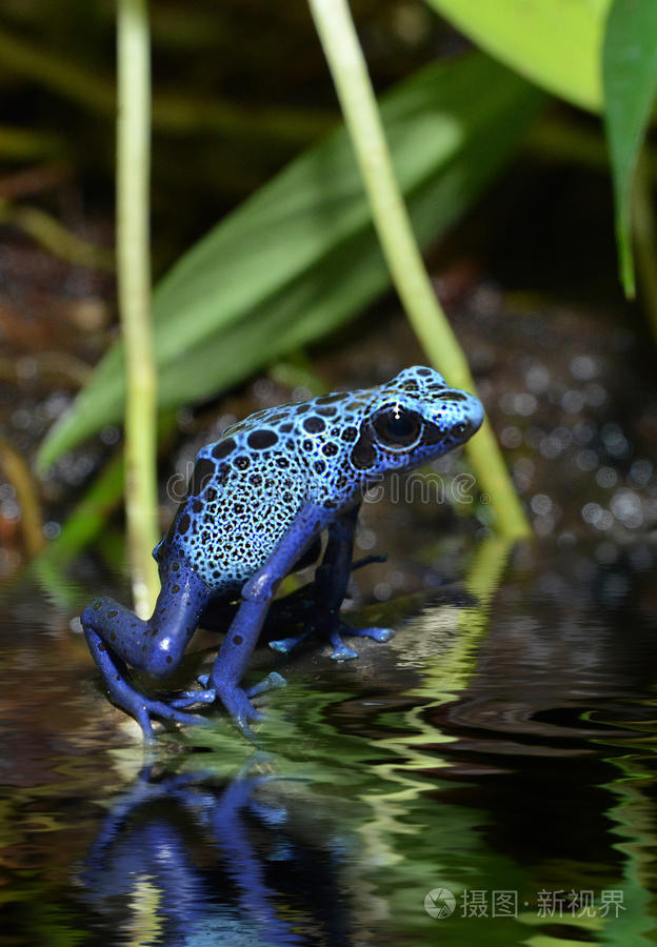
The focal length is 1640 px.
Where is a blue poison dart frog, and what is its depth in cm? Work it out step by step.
Pixel: (272, 535)
Endpoints: (114, 702), (430, 370)
Size in pixels = √((430 - 114)² + (702 - 370)²) = 458 px
Real size ≈ 4.7 cm
Depth = focal length · real size / size in pixels = 1640 · 4.7 / 458 = 16.8 cm
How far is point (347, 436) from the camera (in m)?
0.17
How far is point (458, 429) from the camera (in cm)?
16.9
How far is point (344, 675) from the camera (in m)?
0.17
